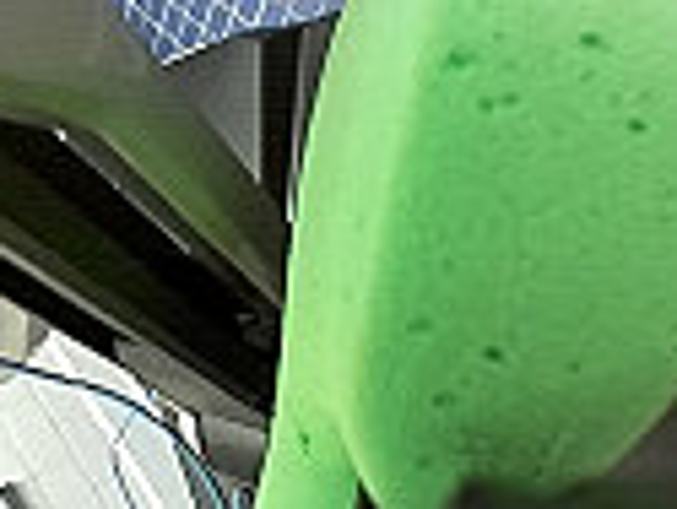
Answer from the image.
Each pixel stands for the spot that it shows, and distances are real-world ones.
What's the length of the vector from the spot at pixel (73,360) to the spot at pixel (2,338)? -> 68.2 centimetres
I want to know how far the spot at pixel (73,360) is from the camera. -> 112.7 centimetres
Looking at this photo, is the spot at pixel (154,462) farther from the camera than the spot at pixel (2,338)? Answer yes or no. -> yes
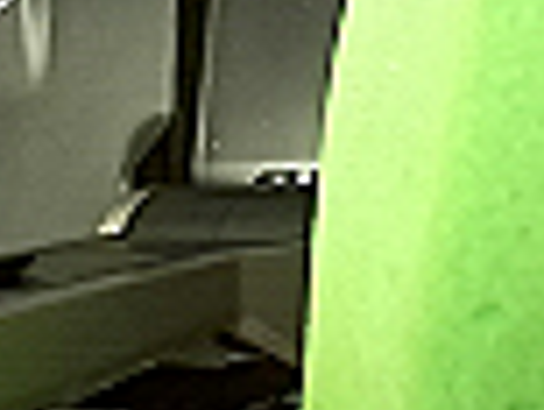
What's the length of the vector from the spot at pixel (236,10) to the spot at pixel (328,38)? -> 9.0 centimetres
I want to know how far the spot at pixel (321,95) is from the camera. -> 46.7 centimetres
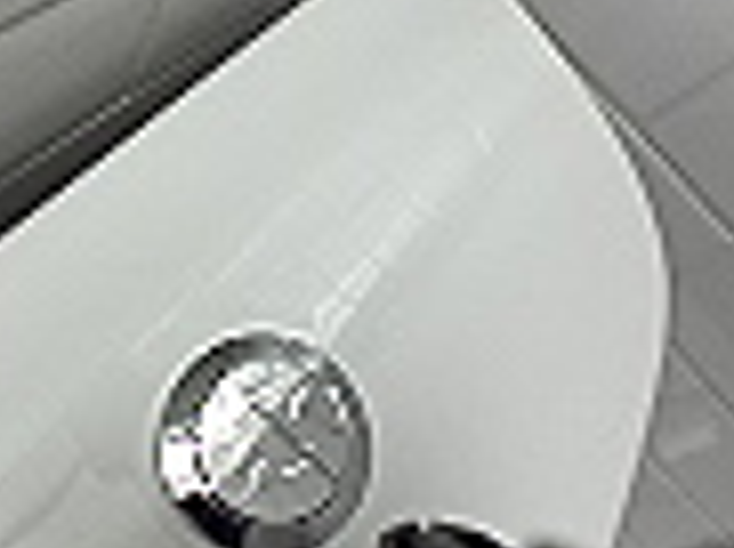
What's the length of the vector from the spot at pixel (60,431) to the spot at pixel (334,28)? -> 21.0 centimetres
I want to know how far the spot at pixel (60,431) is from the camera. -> 21.8 centimetres
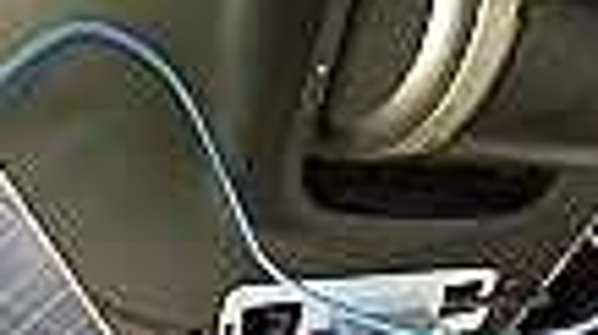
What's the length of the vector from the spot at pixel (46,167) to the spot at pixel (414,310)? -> 25.6 centimetres
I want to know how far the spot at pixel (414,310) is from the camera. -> 34.8 centimetres
